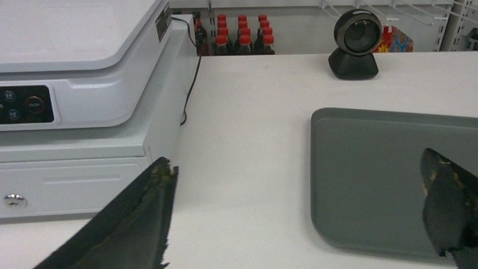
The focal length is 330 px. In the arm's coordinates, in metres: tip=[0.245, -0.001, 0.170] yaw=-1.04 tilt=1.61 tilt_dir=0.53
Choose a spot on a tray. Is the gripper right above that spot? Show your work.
Tray: at (366, 185)
Where the gripper would land: below the picture
Offset right in the picture ≈ 0.119 m
Offset up in the picture ≈ 0.221 m
Picture right, in the arm's axes = (cos(yaw), sin(yaw)) = (cos(-1.04), sin(-1.04)) = (0.506, -0.862)
Picture up, in the arm's axes = (-sin(yaw), cos(yaw)) = (0.862, 0.506)
Move = offset right × picture right + offset up × picture up = 0.119 × (0.506, -0.862) + 0.221 × (0.862, 0.506) = (0.251, 0.009) m
New position = tip + move = (0.245, -0.001) + (0.251, 0.009) = (0.496, 0.008) m
Distance to move = √(0.251² + 0.009²) = 0.251 m
Lined up (within 0.02 m)? 0.251 ≥ 0.02, so no
